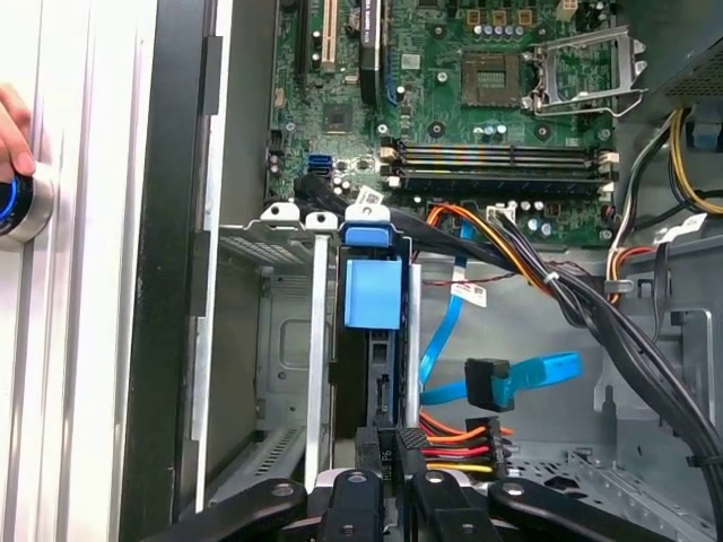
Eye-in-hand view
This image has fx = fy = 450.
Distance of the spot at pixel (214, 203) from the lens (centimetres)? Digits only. 16.7
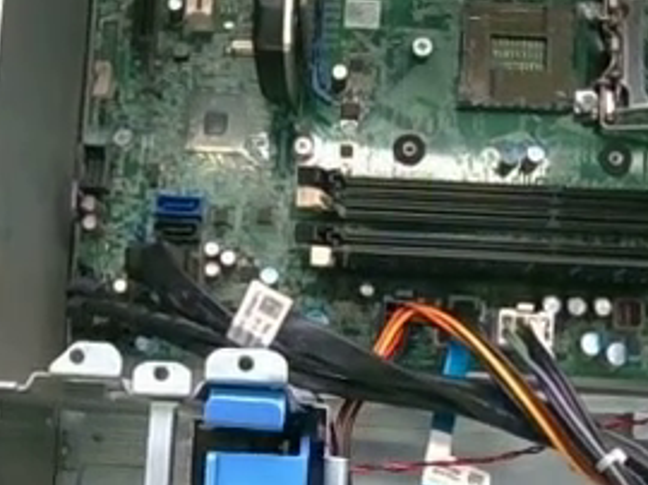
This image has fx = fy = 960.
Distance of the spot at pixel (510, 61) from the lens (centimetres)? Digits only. 36.3
